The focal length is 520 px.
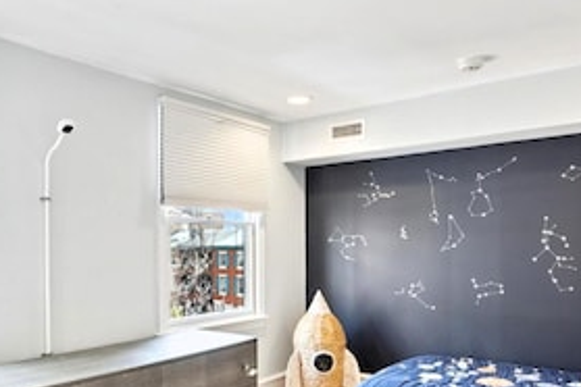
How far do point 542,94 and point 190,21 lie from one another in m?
2.17

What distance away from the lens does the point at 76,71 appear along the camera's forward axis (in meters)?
2.86

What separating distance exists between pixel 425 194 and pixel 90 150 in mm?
2475

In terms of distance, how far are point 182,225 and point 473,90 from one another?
2.13m

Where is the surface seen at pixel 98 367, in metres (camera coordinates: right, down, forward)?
(-0.92, 0.83, 2.33)

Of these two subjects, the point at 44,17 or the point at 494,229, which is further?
the point at 494,229

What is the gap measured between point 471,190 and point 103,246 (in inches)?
102

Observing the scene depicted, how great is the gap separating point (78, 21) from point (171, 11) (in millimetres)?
463

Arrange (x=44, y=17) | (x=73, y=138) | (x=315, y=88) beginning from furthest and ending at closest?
(x=315, y=88), (x=73, y=138), (x=44, y=17)

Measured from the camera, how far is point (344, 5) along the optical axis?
240cm

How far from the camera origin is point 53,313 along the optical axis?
8.50 feet

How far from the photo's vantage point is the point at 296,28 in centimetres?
261

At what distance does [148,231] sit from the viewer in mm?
3211

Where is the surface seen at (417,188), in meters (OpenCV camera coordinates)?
(0.94, -0.02, 4.13)

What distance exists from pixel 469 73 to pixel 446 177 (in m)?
0.90

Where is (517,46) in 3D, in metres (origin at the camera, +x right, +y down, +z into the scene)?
(1.16, -0.75, 2.97)

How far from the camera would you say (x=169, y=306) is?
3382 millimetres

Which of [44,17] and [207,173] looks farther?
[207,173]

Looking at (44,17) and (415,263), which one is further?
(415,263)

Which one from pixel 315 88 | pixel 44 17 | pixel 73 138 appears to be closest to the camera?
pixel 44 17

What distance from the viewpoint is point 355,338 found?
14.2 ft

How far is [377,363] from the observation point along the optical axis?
13.8 feet

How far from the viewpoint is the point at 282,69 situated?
3.19 metres
